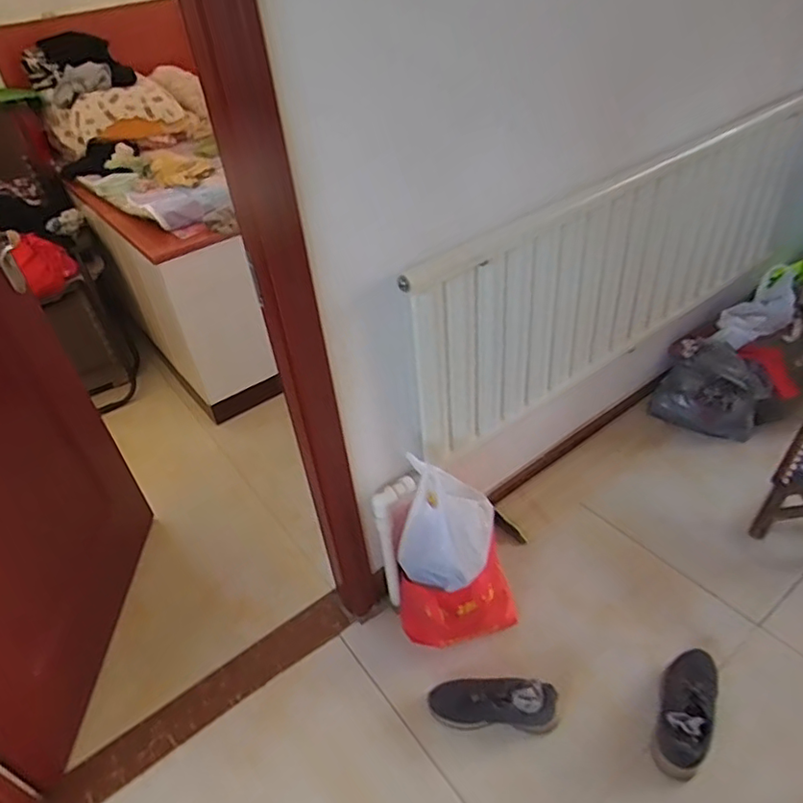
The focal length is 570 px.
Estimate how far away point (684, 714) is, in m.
1.181
